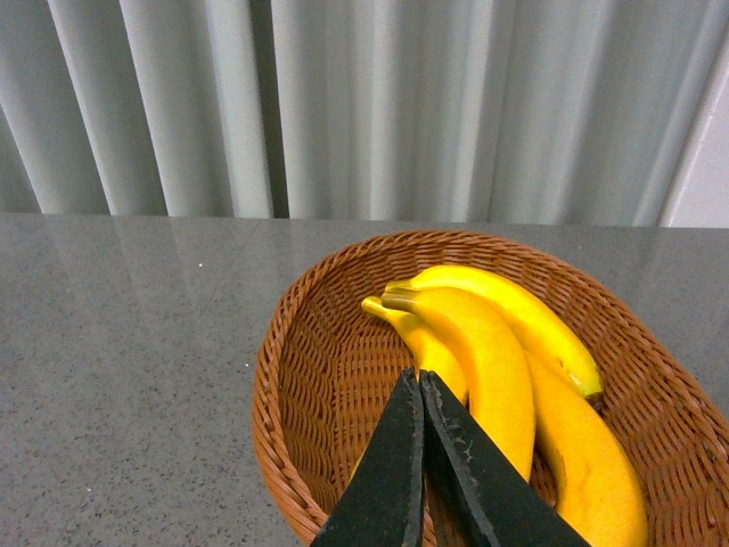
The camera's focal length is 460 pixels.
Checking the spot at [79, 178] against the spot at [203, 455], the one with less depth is the spot at [203, 455].
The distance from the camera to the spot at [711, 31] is 0.512 m.
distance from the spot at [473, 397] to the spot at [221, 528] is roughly 0.162 m
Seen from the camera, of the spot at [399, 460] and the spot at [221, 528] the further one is the spot at [221, 528].
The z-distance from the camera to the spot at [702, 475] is 0.227 m.
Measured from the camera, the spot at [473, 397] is 0.268 m away.
